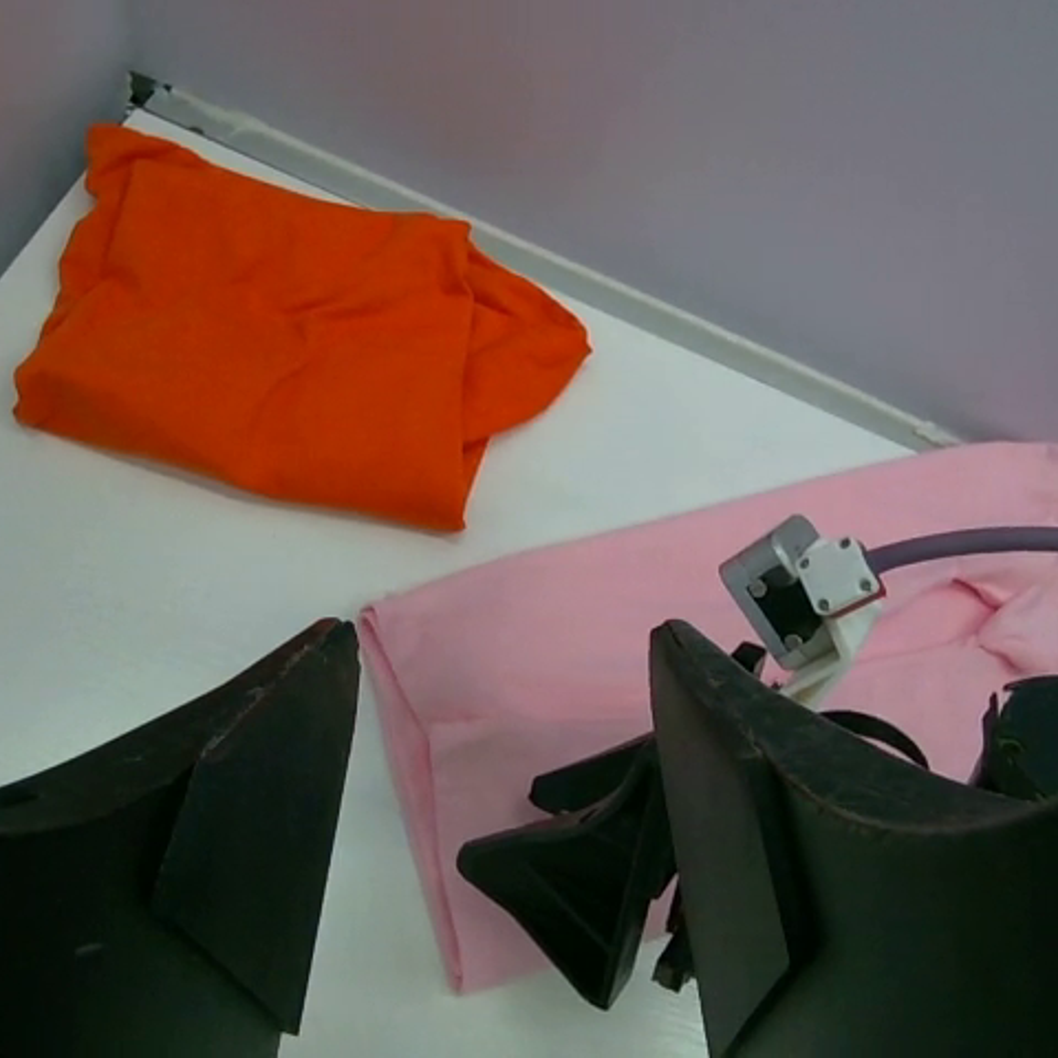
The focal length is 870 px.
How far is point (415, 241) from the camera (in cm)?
50.9
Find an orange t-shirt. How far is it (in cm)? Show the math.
Position in the image: (256, 336)
Endpoints: (59, 274), (543, 409)
Size in the image = sqrt((543 - 59)^2 + (409 - 274)^2) = 502 px
Real size: about 27.4 cm
Depth = focal length * real size / size in the image = 870 * 27.4 / 502 = 47.5 cm
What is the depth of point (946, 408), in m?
0.64
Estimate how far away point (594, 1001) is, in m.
0.29
